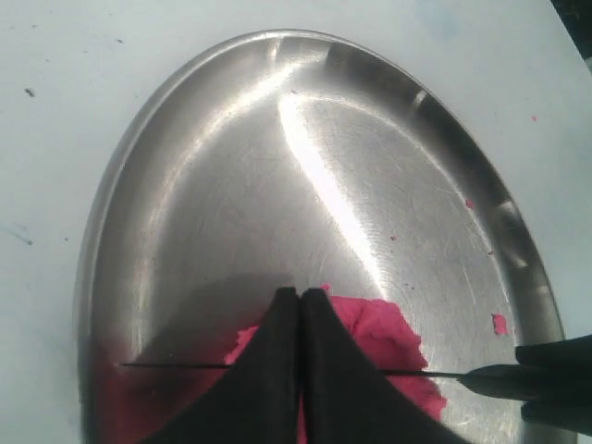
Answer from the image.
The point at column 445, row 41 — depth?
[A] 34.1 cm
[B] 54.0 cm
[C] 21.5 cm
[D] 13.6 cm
[A]
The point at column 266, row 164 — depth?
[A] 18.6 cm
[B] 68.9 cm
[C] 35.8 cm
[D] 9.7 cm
[A]
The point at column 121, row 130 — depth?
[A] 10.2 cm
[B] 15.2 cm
[B]
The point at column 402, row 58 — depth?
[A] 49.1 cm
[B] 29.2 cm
[B]
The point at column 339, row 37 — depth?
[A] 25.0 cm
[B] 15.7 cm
[A]
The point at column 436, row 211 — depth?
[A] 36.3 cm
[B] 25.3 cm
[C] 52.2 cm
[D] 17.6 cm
[B]
